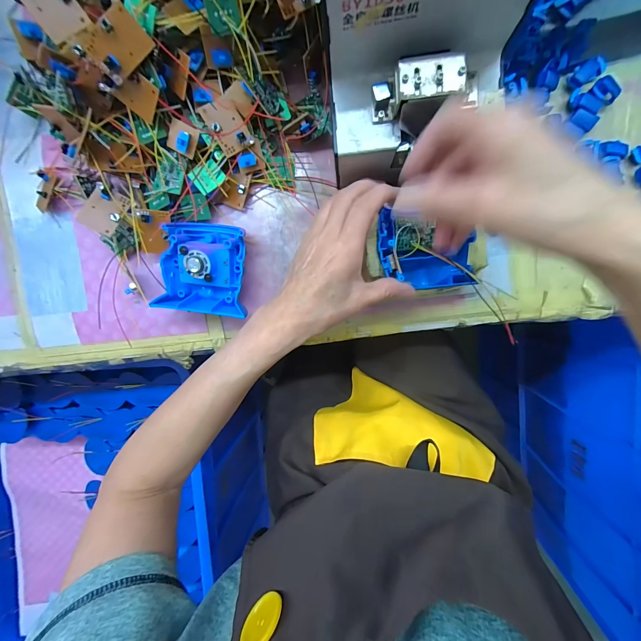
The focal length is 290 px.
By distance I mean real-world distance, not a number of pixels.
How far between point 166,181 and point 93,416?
1.396 feet

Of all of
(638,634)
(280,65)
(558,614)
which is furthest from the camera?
(638,634)

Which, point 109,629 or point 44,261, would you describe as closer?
point 109,629

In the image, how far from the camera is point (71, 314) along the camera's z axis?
0.326 m

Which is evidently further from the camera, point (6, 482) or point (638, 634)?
point (6, 482)

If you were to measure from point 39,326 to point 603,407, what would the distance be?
2.504ft

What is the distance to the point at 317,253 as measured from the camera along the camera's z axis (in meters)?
0.240

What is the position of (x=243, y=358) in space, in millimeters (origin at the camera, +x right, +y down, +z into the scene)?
(-64, 31, 243)

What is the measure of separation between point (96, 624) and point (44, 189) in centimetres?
37.8

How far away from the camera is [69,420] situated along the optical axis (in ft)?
1.628

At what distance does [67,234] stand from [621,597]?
887mm

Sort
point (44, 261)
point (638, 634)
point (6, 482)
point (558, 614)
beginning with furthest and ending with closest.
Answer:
point (6, 482), point (638, 634), point (44, 261), point (558, 614)

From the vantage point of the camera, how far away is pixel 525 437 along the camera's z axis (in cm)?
66.1

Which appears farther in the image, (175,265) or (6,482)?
(6,482)

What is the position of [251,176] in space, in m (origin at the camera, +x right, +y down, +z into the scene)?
(-0.067, -0.141, 0.287)

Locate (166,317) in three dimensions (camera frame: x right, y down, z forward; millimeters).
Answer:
(-171, -4, 324)

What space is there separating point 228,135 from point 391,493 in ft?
1.150

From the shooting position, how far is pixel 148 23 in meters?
0.226

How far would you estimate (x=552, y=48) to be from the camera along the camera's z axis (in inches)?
10.44

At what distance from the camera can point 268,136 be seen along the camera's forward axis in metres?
0.283

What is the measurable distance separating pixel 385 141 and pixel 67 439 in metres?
0.627

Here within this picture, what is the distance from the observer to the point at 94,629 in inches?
6.66

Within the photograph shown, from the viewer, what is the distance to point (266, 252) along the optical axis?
1.005 ft
